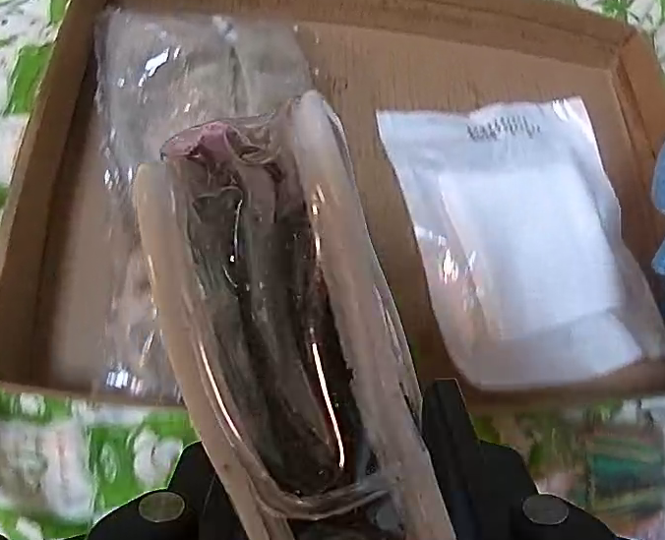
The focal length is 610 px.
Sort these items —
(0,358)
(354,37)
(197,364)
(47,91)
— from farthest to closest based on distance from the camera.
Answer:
(354,37) > (47,91) > (0,358) > (197,364)

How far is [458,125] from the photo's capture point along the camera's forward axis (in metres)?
0.28

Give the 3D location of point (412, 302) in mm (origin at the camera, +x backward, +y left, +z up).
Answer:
(-246, -33, -13)

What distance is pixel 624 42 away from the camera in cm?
30.6

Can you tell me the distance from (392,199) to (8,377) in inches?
6.73

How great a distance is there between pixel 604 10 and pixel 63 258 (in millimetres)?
308

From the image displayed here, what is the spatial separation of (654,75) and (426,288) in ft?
0.60

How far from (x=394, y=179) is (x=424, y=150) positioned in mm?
19

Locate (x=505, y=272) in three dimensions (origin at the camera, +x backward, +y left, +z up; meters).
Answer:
(-0.247, -0.072, -0.001)

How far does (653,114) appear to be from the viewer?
11.35 inches

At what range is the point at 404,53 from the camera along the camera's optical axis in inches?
11.71

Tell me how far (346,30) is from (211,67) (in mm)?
85

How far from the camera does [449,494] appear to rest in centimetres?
8.1

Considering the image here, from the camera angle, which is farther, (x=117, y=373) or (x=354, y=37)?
(x=354, y=37)

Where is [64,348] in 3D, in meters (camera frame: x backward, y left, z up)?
(-0.213, 0.102, -0.030)

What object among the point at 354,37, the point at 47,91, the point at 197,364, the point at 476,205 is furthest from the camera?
the point at 354,37

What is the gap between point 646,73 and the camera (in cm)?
29.3

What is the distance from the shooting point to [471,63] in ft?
1.00

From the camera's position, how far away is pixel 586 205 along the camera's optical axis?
0.881 ft

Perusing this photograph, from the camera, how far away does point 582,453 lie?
8.06 inches

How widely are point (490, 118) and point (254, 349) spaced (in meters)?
0.24

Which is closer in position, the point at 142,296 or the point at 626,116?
the point at 142,296

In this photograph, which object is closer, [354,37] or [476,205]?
[476,205]
